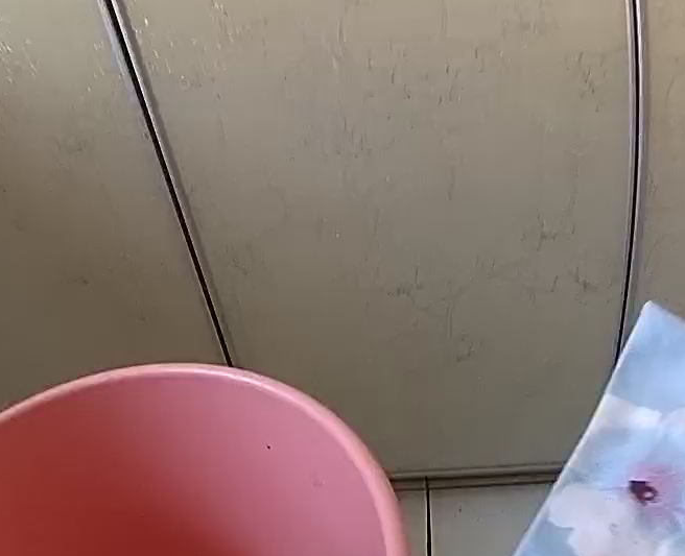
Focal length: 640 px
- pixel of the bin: (x=89, y=502)
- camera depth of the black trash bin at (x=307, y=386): Not in this picture.
